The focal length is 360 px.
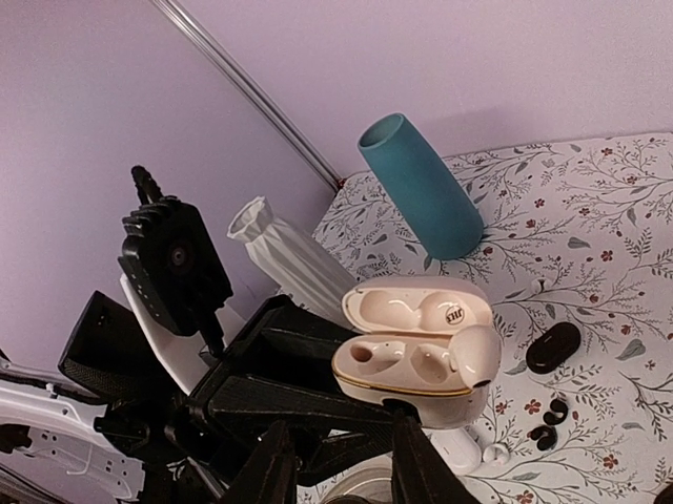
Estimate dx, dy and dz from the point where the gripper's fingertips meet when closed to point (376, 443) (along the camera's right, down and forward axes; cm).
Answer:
(1.3, 1.7, 2.1)

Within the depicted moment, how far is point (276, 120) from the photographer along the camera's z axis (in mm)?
816

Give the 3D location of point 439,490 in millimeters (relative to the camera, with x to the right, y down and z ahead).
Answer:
(20, 47, 58)

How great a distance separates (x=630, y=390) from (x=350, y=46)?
0.647 metres

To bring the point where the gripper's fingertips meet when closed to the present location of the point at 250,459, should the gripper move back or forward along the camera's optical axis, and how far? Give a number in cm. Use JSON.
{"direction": "back", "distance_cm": 2.3}

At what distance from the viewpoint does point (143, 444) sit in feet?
0.697

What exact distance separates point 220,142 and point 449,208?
53.1cm

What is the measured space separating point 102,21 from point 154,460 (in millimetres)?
801

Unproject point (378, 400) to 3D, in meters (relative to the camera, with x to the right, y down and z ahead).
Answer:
(0.013, 0.049, 0.110)

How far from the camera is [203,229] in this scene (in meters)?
0.143

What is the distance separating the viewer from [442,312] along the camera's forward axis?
0.375 ft

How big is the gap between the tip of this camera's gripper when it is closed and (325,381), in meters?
0.061

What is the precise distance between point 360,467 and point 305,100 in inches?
27.62

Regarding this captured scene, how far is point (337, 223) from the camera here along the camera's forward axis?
78.7 cm

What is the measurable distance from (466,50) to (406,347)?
0.522 metres

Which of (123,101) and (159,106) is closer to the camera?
(123,101)

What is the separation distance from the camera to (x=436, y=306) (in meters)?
0.114

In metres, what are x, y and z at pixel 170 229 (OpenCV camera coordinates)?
(-0.065, -0.008, 0.129)

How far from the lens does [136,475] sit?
1.282 feet

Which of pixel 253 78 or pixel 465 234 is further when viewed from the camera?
pixel 253 78

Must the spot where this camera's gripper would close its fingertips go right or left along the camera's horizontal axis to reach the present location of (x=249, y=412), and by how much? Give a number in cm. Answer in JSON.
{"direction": "left", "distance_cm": 3.5}

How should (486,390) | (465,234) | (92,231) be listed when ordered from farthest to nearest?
(92,231) > (465,234) > (486,390)

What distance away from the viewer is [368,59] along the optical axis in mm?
576

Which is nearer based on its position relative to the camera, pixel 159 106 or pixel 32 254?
pixel 32 254

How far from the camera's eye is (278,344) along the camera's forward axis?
0.531ft

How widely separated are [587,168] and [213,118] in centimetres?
72.9

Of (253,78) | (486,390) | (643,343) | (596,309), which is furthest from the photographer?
(253,78)
